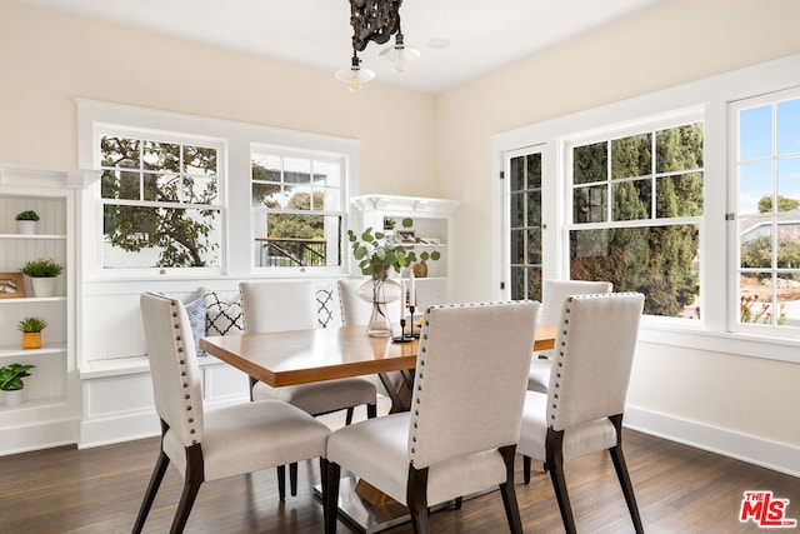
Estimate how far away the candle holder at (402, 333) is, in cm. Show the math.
Edge pixels: (402, 318), (402, 343)
Physical size ≈ 11.4 cm
Apparent size = 343 - 318 = 25 px
Focal length ≈ 550 px
Depth = focal length · physical size / apparent size = 550 · 11.4 / 25 = 250.8 cm
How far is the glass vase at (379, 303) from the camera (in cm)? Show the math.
Edge pixels: (379, 279), (379, 337)
Physical size ≈ 28.8 cm
Apparent size = 337 - 279 = 58 px
Depth = focal length · physical size / apparent size = 550 · 28.8 / 58 = 273.1 cm
